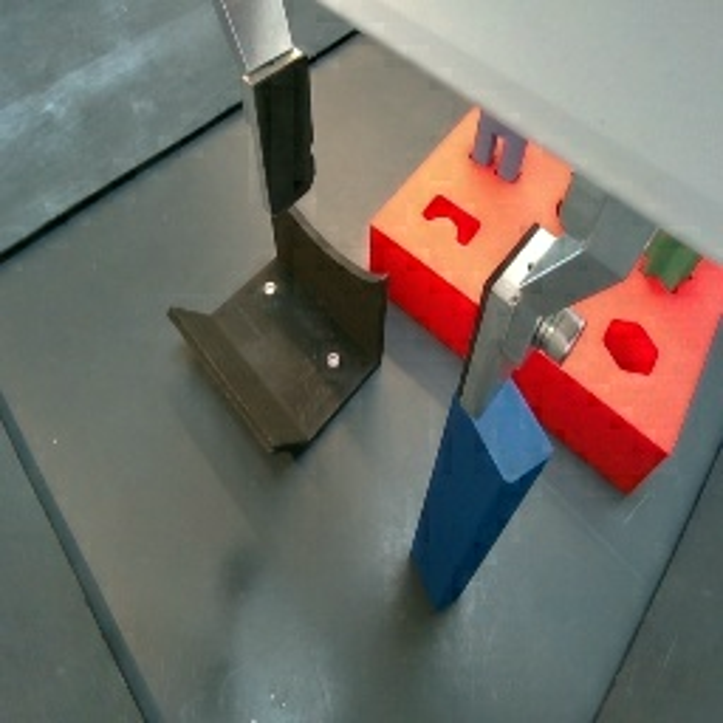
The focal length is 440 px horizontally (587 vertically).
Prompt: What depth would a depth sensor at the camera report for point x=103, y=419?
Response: 320 mm.

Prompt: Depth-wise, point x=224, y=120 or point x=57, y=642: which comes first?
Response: Point x=57, y=642.

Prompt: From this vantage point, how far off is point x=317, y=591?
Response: 271 mm.

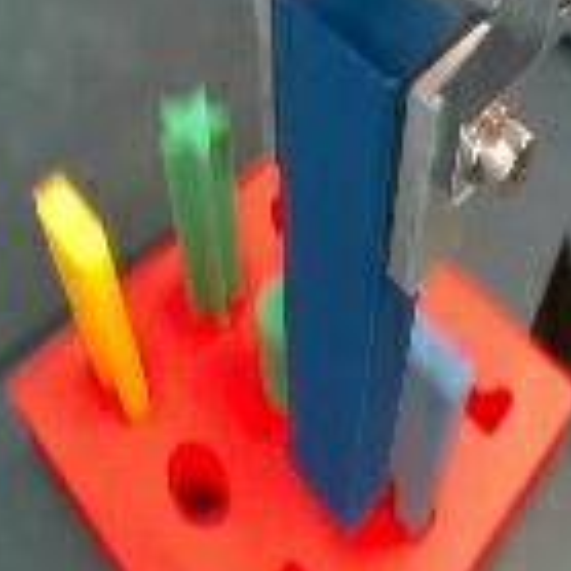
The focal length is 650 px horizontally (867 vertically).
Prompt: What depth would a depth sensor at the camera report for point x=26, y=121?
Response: 425 mm.

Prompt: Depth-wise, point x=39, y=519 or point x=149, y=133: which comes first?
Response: Point x=39, y=519.

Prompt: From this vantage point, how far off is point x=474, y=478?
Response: 330 mm.

